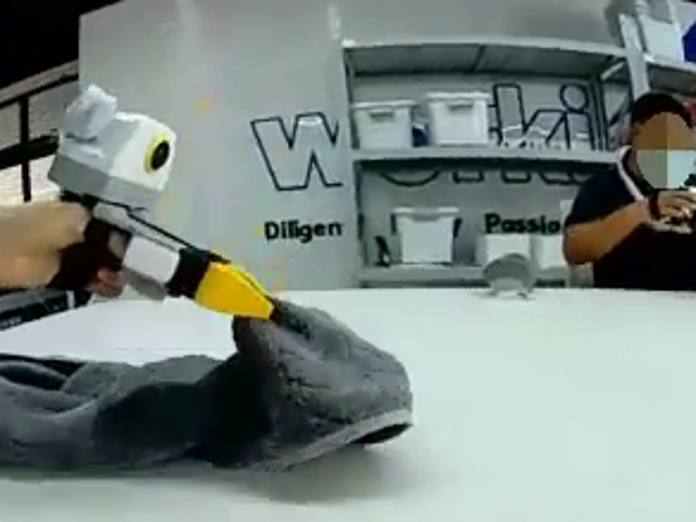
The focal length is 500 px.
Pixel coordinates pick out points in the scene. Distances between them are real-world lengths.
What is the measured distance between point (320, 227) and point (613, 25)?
7.336 feet

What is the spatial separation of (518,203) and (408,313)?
219.4cm

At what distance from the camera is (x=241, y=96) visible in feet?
9.72

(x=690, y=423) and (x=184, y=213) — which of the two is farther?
(x=184, y=213)

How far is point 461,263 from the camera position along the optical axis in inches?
103.25

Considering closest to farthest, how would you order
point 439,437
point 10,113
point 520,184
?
point 439,437, point 520,184, point 10,113

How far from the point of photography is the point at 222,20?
294.4 cm

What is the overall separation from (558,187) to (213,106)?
214.6 cm

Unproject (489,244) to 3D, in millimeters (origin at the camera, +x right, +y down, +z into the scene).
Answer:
(691, -96, 2388)

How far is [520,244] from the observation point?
236.6cm

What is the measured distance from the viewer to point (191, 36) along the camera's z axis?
2.87 m

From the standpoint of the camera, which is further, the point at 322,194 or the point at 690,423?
the point at 322,194

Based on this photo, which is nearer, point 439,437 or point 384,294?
point 439,437

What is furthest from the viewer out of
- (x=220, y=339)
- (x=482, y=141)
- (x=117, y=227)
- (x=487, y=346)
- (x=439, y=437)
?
(x=482, y=141)

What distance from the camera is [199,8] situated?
294.5 centimetres

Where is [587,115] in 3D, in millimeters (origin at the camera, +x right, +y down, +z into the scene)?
(1490, -942, 2783)

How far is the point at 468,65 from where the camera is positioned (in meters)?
2.64

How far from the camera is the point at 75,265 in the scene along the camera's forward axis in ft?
1.03

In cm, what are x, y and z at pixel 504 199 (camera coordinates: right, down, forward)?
(92.3, -38.5, 286.8)

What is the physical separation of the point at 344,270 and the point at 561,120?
1.65 metres

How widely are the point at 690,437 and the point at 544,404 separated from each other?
0.14 m

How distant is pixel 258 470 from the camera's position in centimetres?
30.4

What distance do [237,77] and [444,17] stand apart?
1342mm
